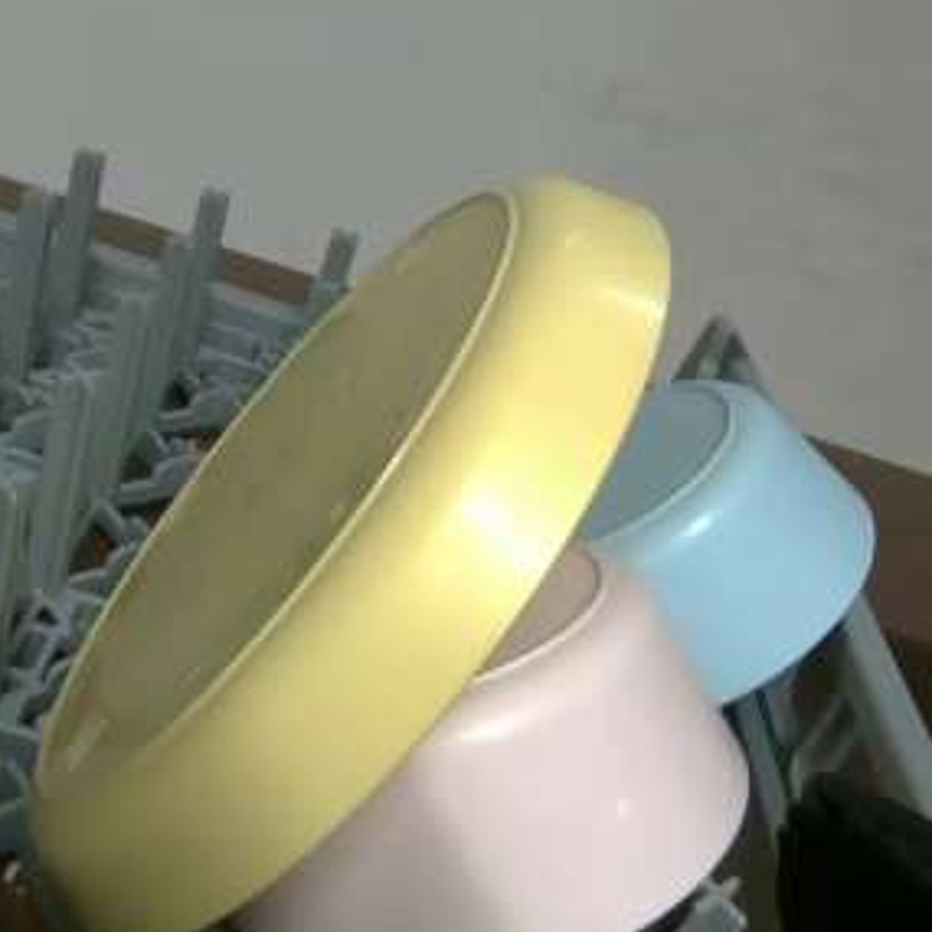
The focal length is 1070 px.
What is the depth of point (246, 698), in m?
0.15
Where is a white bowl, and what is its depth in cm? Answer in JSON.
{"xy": [547, 825], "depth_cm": 18.7}
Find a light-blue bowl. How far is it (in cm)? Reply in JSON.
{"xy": [730, 511], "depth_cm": 27.0}
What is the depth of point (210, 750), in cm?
15.1
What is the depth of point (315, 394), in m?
0.24
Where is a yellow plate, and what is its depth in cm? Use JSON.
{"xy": [351, 547], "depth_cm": 14.8}
